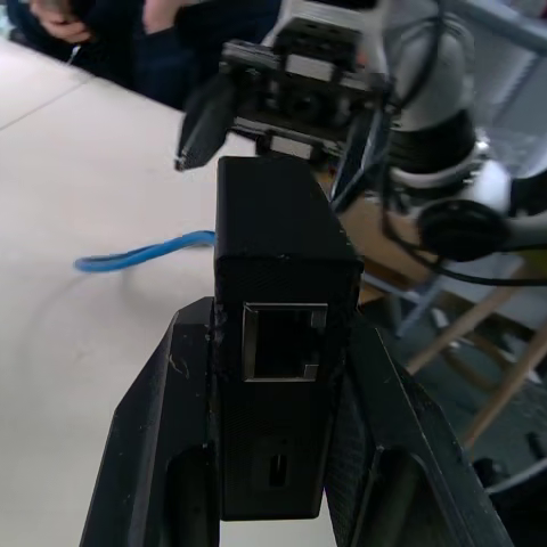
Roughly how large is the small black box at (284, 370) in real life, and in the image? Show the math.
Physical span: about 7.2 cm
Opposite edges: (280, 517), (292, 158)
Span in the image = sqrt((292 - 280)^2 + (517 - 158)^2) = 359 px
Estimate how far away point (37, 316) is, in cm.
26.2
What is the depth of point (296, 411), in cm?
7.2
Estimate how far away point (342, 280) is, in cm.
6.4
